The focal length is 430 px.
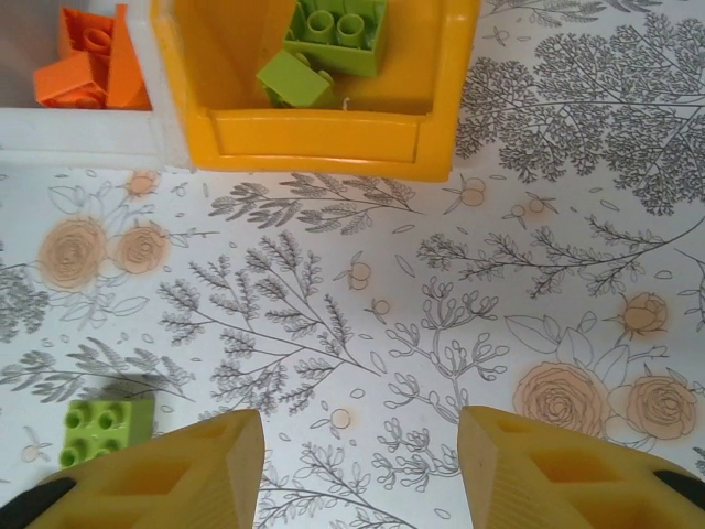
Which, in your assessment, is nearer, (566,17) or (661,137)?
(661,137)

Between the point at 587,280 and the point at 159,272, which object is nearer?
the point at 587,280

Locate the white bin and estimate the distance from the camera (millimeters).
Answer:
[88,127], 203 millimeters

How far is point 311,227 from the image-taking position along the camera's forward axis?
220 mm

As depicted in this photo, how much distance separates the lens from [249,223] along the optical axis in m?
0.225

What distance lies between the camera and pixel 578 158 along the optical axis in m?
0.209

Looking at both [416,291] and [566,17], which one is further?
[566,17]

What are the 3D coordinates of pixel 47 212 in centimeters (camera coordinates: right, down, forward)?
(-17.7, -3.0, 24.4)

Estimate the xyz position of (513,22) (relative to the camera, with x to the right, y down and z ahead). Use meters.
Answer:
(0.085, -0.130, 0.229)

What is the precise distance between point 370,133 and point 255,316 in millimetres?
104

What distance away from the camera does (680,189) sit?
19.9 cm

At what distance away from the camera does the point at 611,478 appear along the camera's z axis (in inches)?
2.48

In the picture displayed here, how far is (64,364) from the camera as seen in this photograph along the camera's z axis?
0.730ft

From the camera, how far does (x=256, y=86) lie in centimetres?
23.7

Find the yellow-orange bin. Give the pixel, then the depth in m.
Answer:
(318, 141), 0.186 m

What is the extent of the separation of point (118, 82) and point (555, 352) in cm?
24.8

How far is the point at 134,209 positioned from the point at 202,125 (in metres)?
0.080

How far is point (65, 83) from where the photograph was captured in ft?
0.715

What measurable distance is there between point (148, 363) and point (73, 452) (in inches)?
1.89
